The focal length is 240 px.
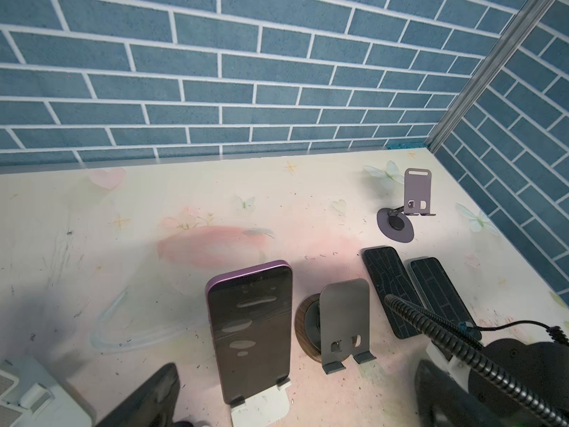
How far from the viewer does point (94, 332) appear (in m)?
0.29

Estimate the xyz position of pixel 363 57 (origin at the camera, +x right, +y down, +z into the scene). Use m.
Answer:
(0.150, -0.273, 0.459)

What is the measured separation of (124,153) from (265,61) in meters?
0.30

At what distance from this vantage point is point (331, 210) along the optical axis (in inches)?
18.64

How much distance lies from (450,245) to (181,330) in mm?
521

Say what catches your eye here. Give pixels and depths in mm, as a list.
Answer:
- white phone stand [262, 406]: 267 mm
- purple-edged phone [251, 325]: 201 mm
- purple-grey stand [417, 192]: 430 mm
- wooden disc [303, 333]: 320 mm

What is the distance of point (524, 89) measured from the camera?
1.684 ft

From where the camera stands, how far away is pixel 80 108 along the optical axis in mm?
394

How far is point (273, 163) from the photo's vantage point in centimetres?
51.8

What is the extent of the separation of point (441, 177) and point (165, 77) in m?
0.66

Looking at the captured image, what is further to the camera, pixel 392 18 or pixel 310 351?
pixel 392 18

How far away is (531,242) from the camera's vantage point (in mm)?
532

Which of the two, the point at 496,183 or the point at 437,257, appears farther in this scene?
the point at 496,183

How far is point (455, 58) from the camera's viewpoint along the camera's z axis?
1.712 feet

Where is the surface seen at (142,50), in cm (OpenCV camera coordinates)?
(-19.9, -21.3, 36.2)

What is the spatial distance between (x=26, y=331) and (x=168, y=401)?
326mm

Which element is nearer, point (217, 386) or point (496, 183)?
point (217, 386)

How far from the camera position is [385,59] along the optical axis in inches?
18.73
